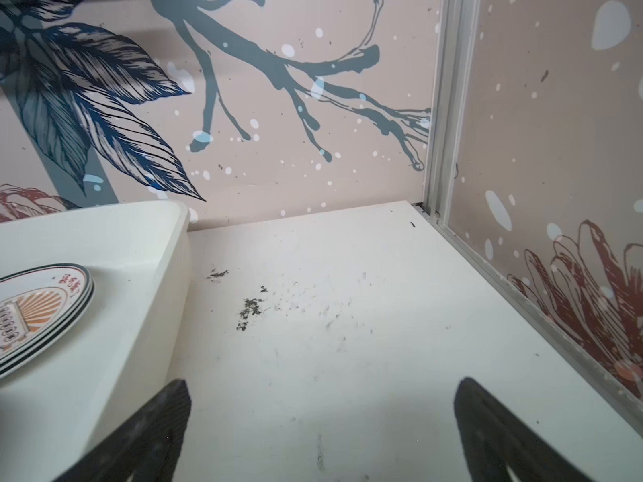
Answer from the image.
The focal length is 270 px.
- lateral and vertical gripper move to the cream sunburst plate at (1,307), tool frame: left by 38 cm, down by 12 cm
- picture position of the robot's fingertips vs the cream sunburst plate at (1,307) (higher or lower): lower
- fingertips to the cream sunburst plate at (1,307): 44 cm
